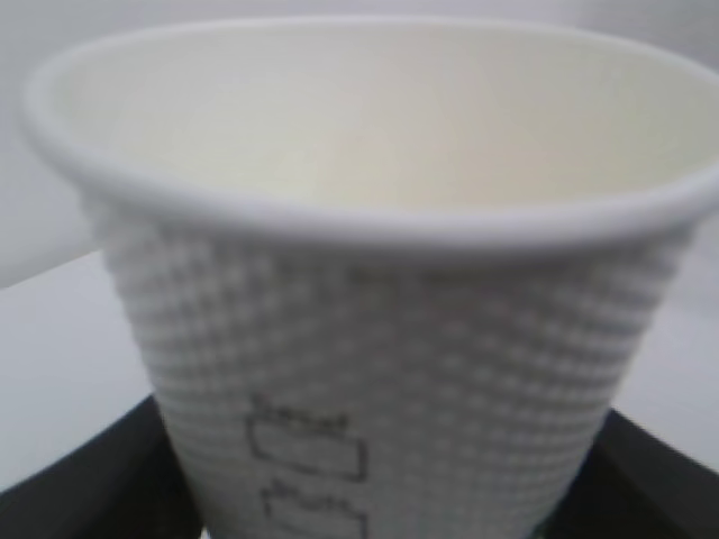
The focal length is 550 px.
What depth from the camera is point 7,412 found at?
273 mm

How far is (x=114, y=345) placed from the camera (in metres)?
0.309

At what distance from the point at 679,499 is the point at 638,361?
24.3 cm

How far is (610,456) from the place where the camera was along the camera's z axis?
0.073m

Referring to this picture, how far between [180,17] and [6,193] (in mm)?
157

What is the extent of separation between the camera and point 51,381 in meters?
0.289

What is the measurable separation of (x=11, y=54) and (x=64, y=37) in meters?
0.030

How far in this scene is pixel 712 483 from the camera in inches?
2.69

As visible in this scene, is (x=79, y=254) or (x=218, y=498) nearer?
(x=218, y=498)

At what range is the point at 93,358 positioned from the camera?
30.1cm

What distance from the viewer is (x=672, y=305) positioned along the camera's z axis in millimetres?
316

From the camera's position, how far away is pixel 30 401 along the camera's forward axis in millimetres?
278

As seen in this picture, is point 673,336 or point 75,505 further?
point 673,336

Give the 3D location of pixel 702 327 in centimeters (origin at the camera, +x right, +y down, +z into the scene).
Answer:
(18.6, 4.1, 30.3)

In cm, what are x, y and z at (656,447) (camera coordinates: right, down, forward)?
(4.0, 2.6, 7.5)

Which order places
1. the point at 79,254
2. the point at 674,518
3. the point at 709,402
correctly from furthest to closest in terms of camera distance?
the point at 79,254, the point at 709,402, the point at 674,518

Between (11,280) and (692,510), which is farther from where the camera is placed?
(11,280)

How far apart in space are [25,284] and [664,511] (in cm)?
38.5

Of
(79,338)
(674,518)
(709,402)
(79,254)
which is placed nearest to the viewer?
(674,518)

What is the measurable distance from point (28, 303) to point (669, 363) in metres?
0.365

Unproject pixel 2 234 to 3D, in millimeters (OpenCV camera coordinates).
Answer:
(-226, -11, 353)

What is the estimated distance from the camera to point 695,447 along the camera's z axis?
0.794ft

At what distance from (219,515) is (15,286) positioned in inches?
13.39
